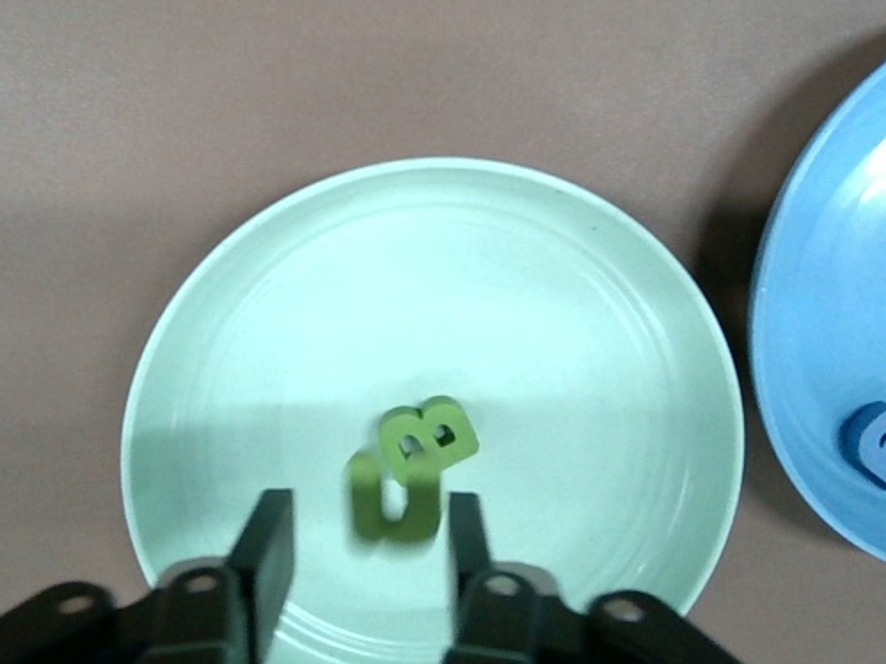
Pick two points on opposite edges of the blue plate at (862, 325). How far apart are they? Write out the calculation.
Actual size ≈ 14.4 cm
Edge pixels: (862, 86), (862, 547)
Apparent size = 547 - 86 = 461 px
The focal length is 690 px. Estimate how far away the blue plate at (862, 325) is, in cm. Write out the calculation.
Depth = focal length * actual size / apparent size = 690 * 14.4 / 461 = 21.6 cm
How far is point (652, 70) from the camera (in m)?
0.23
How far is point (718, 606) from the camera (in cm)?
26.0
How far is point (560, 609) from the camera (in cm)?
11.8
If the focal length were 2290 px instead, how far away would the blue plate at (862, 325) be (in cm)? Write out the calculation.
Depth = focal length * actual size / apparent size = 2290 * 14.4 / 461 = 71.5 cm
